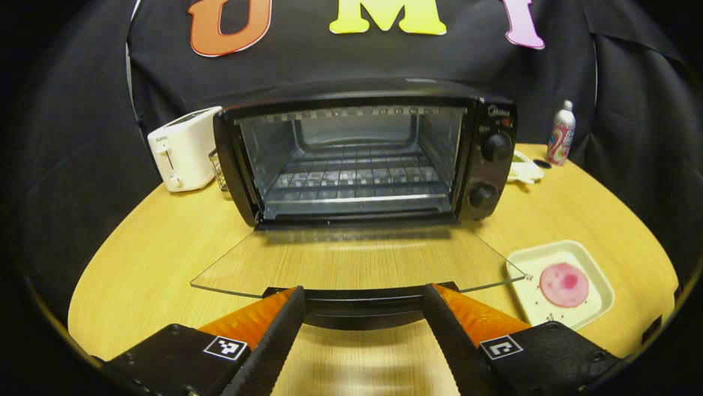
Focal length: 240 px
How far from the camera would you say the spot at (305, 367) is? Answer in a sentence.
It's roughly 15.4 centimetres from the lens.

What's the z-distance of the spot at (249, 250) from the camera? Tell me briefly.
Depth: 27.9 centimetres.

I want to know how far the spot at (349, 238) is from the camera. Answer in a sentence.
The spot at (349, 238) sits about 28.7 centimetres away.

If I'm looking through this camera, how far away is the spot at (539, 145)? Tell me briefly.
Close to 49.4 centimetres.

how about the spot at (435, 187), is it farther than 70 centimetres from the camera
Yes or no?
no

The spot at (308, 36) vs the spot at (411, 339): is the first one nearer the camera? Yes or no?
no

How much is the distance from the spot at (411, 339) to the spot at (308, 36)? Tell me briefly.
70.6 centimetres

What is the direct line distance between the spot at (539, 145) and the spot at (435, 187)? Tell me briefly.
About 48.5 centimetres.

